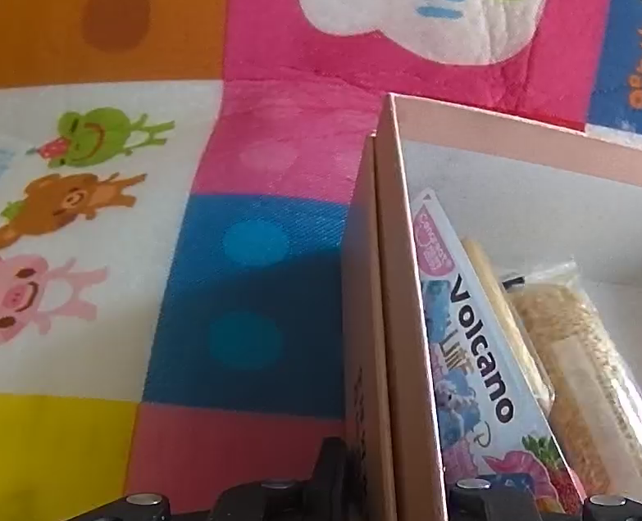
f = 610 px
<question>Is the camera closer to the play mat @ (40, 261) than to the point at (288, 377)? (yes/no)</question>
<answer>No</answer>
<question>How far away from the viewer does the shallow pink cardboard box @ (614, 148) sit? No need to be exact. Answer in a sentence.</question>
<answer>From where the picture was taken, the shallow pink cardboard box @ (614, 148) is about 0.19 metres away.</answer>
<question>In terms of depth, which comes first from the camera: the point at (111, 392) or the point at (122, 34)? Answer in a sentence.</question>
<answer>Out of the point at (111, 392) and the point at (122, 34), closest to the camera is the point at (111, 392).</answer>
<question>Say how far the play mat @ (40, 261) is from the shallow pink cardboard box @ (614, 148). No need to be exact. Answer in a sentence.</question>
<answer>distance from the play mat @ (40, 261) to the shallow pink cardboard box @ (614, 148) is roughly 0.21 metres</answer>
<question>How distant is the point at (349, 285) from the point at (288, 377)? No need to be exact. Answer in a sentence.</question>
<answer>The distance of the point at (288, 377) from the point at (349, 285) is about 0.03 metres.</answer>
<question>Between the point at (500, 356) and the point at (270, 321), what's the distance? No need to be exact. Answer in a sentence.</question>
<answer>Measured point to point, the point at (500, 356) and the point at (270, 321) are 0.08 metres apart.</answer>
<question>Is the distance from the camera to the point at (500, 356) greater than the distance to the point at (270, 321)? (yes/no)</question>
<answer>No</answer>
